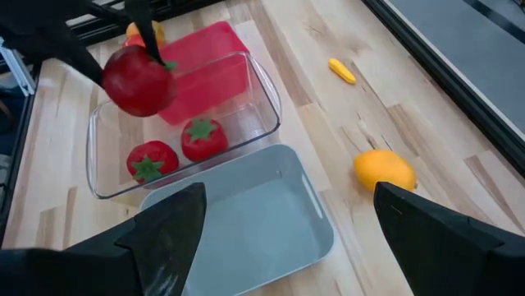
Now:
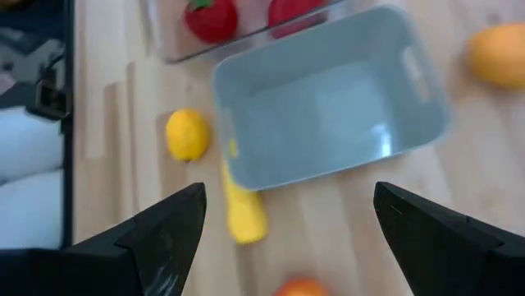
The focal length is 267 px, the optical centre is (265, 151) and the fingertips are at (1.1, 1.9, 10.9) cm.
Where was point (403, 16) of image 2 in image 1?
[295, 152]
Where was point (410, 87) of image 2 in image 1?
[312, 204]
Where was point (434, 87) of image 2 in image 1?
[322, 207]
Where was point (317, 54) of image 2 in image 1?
[238, 180]
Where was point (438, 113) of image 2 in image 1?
[329, 227]
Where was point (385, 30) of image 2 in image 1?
[287, 159]
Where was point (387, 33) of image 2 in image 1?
[289, 161]
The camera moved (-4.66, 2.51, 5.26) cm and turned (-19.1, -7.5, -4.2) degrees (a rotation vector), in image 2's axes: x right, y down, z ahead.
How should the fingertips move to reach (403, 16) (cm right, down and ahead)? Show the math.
In image 1: (295, 152)
Lens distortion: small
Without the rotation = (295, 152) rotated by (19.1, 7.5, 4.2) degrees = (337, 62)
Shift in x = 337 - 403 = -66 px
Pixels from centre = 337 - 265 = 72 px
Depth = (focal length * move right - pixels from centre * move ahead) / shift = (267 * (-4.66) - 72 * 5.26) / (-66) = (-1244.22 - 378.72) / (-66) = -1622.94 / (-66) = 24.6 cm
Right of the camera ~ 13.0 cm
Down from the camera ~ -12.6 cm
From the fingertips = (right, down, depth) - fingertips = (13.0, -12.6, 24.6) - (1.1, 1.9, 10.9) = (11.9, -14.5, 13.7) cm
Between the fingers? no
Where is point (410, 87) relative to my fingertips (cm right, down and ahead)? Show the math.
In image 1: (312, 204)
Lens distortion: small
Without the rotation = (312, 204) rotated by (19.1, 7.5, 4.2) degrees = (348, 119)
Shift in x = 348 - 410 = -62 px
Pixels from centre = 348 - 265 = 83 px
Depth = (focal length * move right - pixels from centre * move ahead) / shift = (267 * (-4.66) - 83 * 5.26) / (-62) = (-1244.22 - 436.58) / (-62) = -1680.8 / (-62) = 27.1 cm
Right of the camera ~ 14.9 cm
Down from the camera ~ -6.6 cm
From the fingertips = (right, down, depth) - fingertips = (14.9, -6.6, 27.1) - (1.1, 1.9, 10.9) = (13.8, -8.5, 16.2) cm
Between the fingers? no
